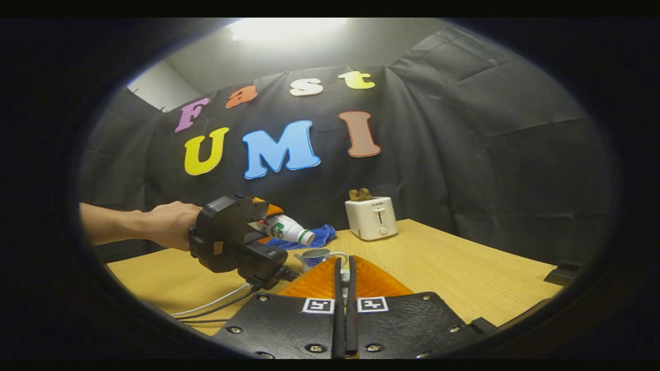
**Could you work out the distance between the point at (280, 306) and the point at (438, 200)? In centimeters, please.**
72.2 cm

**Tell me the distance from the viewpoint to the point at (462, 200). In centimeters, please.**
51.3 cm

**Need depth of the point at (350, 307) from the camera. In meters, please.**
0.063 m

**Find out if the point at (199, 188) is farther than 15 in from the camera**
yep

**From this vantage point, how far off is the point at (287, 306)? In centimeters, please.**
6.0 cm

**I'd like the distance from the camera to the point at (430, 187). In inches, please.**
25.6 in

